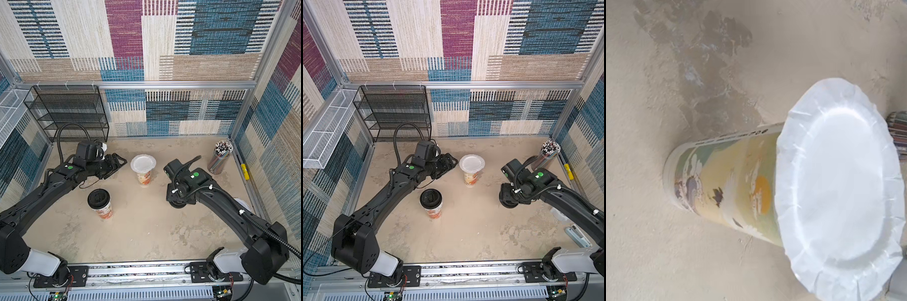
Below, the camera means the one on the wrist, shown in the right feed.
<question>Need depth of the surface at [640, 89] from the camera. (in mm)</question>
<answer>Approx. 291 mm.</answer>
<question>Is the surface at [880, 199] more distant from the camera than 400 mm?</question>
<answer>No.</answer>
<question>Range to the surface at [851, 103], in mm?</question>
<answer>Approx. 184 mm.</answer>
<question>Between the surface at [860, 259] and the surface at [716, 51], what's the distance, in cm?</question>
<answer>Approx. 23.7 cm.</answer>
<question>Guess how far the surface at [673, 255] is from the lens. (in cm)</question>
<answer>Approx. 30.3 cm.</answer>
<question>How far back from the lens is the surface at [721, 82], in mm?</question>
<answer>Approx. 341 mm.</answer>
